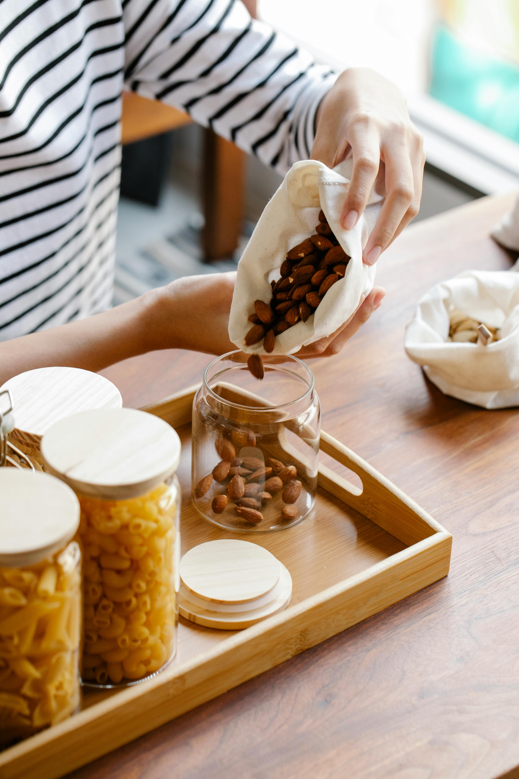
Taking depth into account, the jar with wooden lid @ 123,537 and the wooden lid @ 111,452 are 6.0 centimeters apart.
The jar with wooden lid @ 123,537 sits 77.5 centimeters from the camera.
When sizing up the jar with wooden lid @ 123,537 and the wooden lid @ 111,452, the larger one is the jar with wooden lid.
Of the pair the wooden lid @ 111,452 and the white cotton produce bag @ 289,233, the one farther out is the white cotton produce bag.
